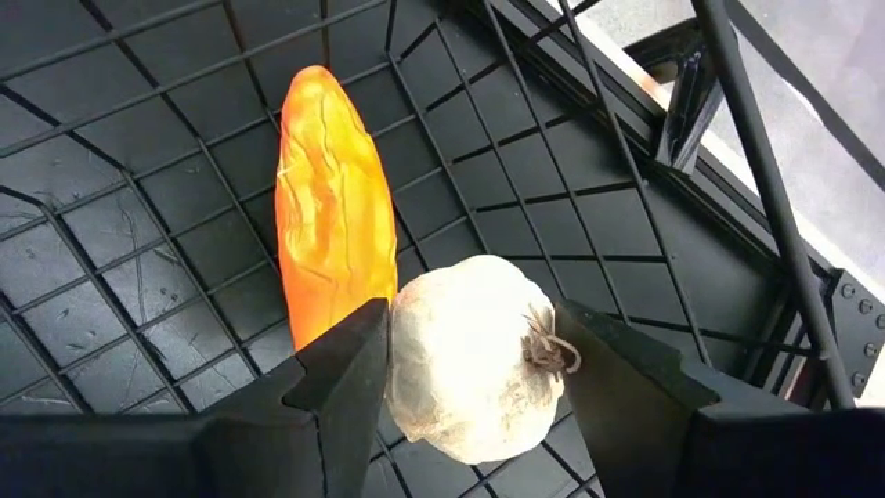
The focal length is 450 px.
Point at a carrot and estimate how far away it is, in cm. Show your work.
Position in the image: (329, 197)
Endpoints: (274, 211), (391, 198)
Apparent size = sqrt((391 - 274)**2 + (211 - 198)**2) = 118 px
Actual size ~ 4.2 cm
Depth = focal length * actual size / apparent size = 450 * 4.2 / 118 = 16.0 cm
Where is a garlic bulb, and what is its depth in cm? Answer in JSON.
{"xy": [474, 356], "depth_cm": 9.7}
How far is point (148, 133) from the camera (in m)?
0.173
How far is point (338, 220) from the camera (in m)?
0.160
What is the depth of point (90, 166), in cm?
16.7
